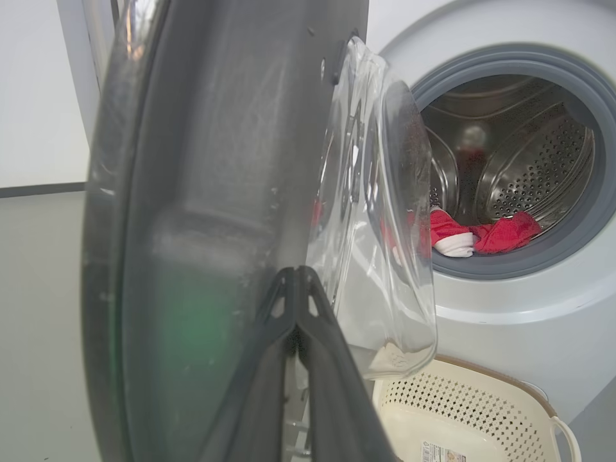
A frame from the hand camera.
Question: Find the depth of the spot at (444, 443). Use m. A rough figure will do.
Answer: 0.59 m.

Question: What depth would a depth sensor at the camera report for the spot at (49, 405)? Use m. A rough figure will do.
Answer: 0.58 m.

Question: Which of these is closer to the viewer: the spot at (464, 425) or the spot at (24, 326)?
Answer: The spot at (464, 425).

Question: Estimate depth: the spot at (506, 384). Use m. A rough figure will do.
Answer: 0.57 m.

